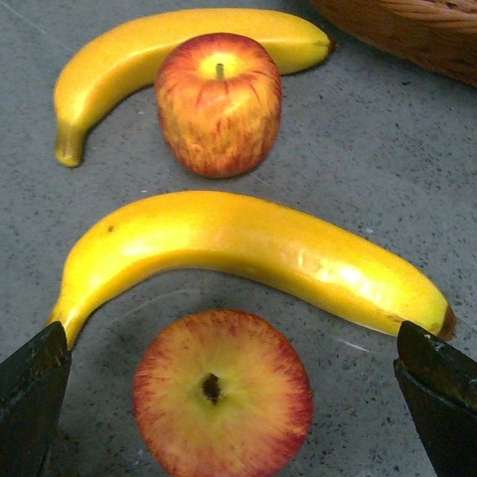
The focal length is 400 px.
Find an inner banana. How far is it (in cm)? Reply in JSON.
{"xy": [275, 245], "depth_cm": 18.3}
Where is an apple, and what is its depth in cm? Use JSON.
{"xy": [223, 395], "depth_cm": 13.6}
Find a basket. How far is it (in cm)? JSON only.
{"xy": [454, 37], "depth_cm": 21.8}
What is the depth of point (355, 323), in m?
0.184
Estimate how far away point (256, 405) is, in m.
0.133
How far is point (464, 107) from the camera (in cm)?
24.8
